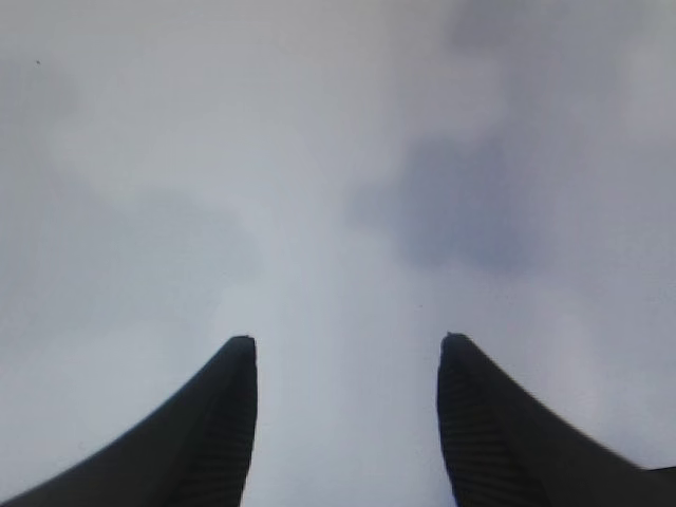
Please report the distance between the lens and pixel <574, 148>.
approximately 268 mm

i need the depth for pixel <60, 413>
approximately 257 mm

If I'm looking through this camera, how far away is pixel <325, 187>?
approximately 265 mm

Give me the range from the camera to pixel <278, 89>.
approximately 269 mm

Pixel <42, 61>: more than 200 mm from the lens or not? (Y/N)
Y

